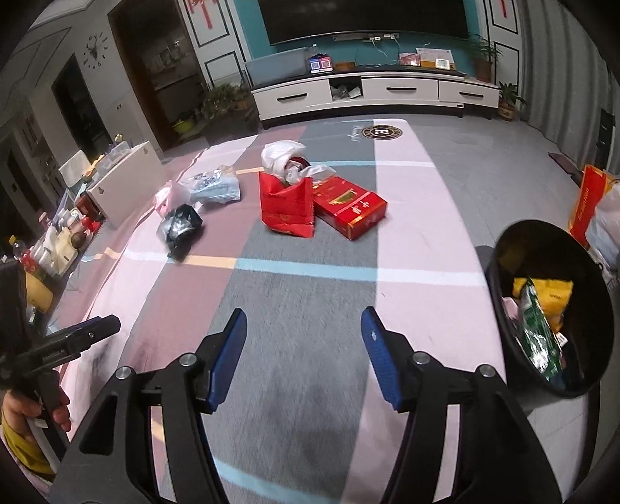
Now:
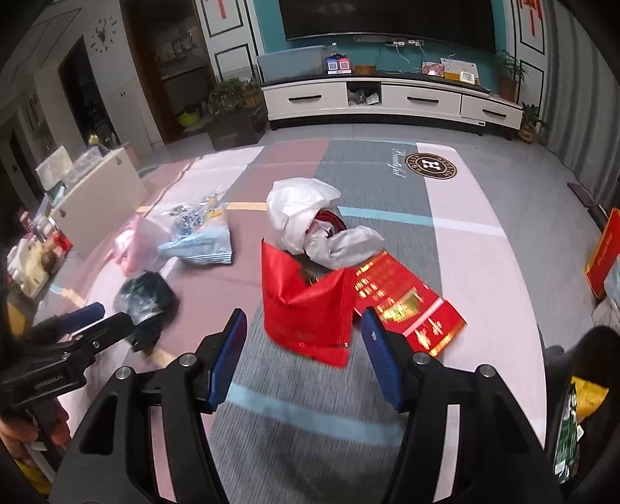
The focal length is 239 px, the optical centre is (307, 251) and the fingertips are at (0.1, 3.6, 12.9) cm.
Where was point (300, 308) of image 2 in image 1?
[281, 197]
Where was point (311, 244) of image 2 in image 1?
[288, 174]
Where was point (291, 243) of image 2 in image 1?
[276, 174]
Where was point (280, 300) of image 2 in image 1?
[270, 194]
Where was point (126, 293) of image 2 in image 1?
[169, 218]
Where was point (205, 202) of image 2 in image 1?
[218, 170]
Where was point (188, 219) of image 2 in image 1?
[207, 181]
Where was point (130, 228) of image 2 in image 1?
[167, 186]
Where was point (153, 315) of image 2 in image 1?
[188, 229]
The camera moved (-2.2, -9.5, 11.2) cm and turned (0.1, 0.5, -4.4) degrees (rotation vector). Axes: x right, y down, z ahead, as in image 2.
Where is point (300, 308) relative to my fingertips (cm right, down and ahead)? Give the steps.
Same point in image 1: (281, 197)
Lens distortion: small
Corrected for the turn = (281, 197) rotated by (-0.1, -0.5, 4.4) degrees = (283, 195)
Disparity in y = 195 - 308 = -113 px
Pixels from centre = 195 - 251 = -56 px
Depth = (focal length × move down - pixels from centre × move ahead) / disparity = (239 × (-9.5) - (-56) × 11.2) / (-113) = (-2270.5 - (-627.2)) / (-113) = -1643.3 / (-113) = 14.5 cm
Right of the camera = (x - centre x) × depth / focal length = (300 - 307) × 14.5 / 239 = -0.4 cm
Down from the camera = (y - centre y) × depth / focal length = (308 - 251) × 14.5 / 239 = 3.5 cm
From the fingertips = (right, down, depth) - fingertips = (-0.4, 3.5, 14.5) - (0.1, 3.6, 12.9) = (-0.5, -0.1, 1.6) cm
Would the fingertips close on that exact spot? no
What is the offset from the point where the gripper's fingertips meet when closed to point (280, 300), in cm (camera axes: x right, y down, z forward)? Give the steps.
Same point in image 1: (270, 194)
Lens distortion: small
Corrected for the turn = (270, 194) rotated by (-0.1, -0.5, 4.4) degrees = (272, 192)
Disparity in y = 192 - 300 = -108 px
Pixels from centre = 192 - 251 = -59 px
Depth = (focal length × move down - pixels from centre × move ahead) / disparity = (239 × (-9.5) - (-59) × 11.2) / (-108) = (-2270.5 - (-660.8)) / (-108) = -1609.7 / (-108) = 14.9 cm
Right of the camera = (x - centre x) × depth / focal length = (280 - 307) × 14.9 / 239 = -1.7 cm
Down from the camera = (y - centre y) × depth / focal length = (300 - 251) × 14.9 / 239 = 3.1 cm
From the fingertips = (right, down, depth) - fingertips = (-1.7, 3.1, 14.9) - (0.1, 3.6, 12.9) = (-1.8, -0.5, 2.0) cm
Would the fingertips close on that exact spot? no
